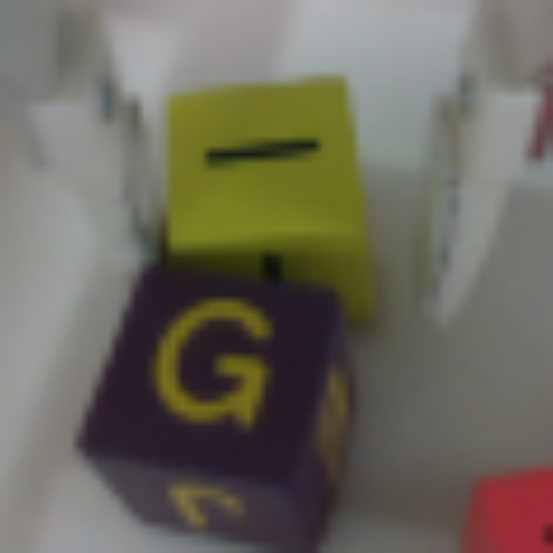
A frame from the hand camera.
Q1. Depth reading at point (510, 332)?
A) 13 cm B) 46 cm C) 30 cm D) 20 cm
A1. D) 20 cm

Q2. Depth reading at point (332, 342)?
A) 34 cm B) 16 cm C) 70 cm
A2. B) 16 cm

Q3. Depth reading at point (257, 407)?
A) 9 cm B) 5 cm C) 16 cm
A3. C) 16 cm

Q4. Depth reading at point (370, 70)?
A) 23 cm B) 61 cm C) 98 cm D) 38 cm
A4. A) 23 cm

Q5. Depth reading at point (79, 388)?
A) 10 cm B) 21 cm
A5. B) 21 cm

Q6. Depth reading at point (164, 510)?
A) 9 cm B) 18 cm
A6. B) 18 cm

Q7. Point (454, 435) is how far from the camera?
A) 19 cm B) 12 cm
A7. A) 19 cm

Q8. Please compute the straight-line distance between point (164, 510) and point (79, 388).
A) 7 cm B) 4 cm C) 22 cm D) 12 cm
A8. B) 4 cm

